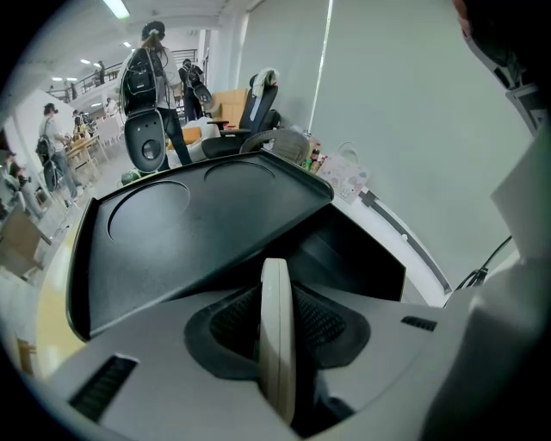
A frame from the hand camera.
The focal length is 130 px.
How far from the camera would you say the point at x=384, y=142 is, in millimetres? 640 millimetres, roughly.
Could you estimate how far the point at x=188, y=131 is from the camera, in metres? The point at x=188, y=131 sits about 1.654 metres away.
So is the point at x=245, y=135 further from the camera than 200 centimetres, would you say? no
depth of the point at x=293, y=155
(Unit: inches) That's 37.4 inches.
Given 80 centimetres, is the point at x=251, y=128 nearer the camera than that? no
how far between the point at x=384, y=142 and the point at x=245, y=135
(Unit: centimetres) Straight line: 113.0 centimetres.
